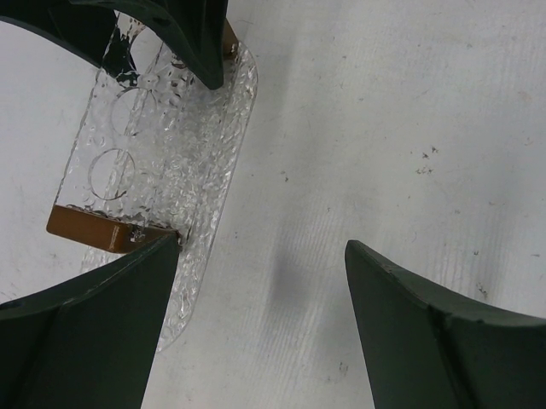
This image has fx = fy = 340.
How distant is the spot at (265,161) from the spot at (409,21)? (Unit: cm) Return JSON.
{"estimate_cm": 15.5}
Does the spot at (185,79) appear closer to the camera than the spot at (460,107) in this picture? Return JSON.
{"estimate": false}
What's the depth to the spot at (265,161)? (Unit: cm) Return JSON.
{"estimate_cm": 27.1}
